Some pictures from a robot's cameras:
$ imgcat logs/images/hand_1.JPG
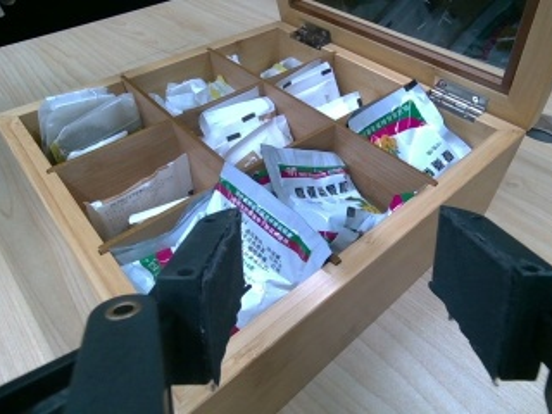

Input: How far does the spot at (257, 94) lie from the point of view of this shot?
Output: 259 mm
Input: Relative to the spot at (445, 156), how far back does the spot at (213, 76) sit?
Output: 87 mm
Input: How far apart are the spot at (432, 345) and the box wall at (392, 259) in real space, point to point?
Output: 67 mm
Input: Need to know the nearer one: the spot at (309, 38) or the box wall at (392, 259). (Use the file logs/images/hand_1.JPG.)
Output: the box wall at (392, 259)
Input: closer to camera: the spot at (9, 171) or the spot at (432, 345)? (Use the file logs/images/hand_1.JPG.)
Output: the spot at (432, 345)
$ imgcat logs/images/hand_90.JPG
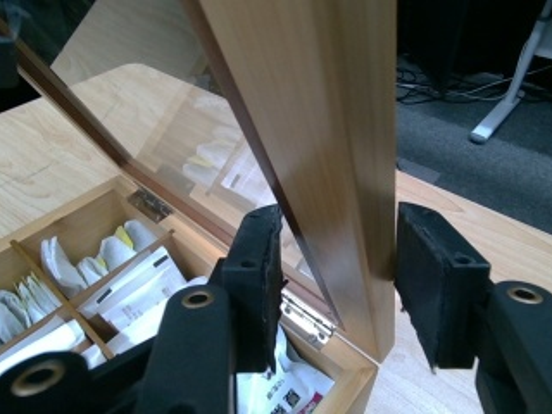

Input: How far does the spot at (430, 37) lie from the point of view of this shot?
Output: 1565 mm
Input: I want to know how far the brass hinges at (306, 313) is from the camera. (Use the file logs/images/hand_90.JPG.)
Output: 199 mm
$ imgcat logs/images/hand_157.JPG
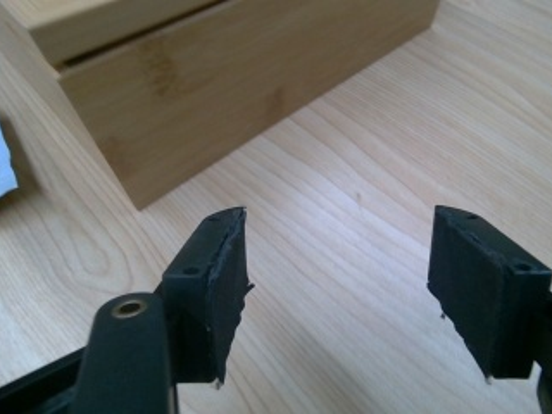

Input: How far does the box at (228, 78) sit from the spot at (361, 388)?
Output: 134 mm
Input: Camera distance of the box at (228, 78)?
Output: 160 mm
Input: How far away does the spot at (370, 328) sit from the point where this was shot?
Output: 145 mm
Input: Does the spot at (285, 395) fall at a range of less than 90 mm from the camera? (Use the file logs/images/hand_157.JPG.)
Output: nope
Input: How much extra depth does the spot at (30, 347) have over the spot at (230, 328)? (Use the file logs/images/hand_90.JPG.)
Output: 139 mm
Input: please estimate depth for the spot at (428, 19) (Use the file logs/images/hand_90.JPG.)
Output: 1556 mm
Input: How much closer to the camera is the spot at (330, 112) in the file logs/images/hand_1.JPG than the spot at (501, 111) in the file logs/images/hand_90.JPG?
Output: 1312 mm
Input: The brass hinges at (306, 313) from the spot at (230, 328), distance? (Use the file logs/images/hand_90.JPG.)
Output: 143 mm
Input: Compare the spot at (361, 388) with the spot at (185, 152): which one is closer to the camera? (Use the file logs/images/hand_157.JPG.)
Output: the spot at (361, 388)
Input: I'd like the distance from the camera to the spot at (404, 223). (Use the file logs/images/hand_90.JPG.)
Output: 91 mm
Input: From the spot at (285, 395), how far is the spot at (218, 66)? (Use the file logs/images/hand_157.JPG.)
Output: 128 mm
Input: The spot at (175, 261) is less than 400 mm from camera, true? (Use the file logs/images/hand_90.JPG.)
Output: yep
